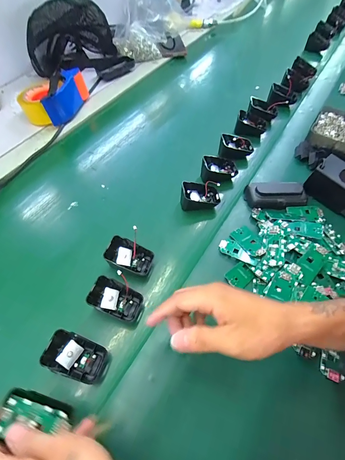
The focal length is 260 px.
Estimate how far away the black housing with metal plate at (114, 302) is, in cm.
36.7
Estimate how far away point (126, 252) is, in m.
0.39
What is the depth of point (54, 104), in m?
0.57
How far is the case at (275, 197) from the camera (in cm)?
47.8
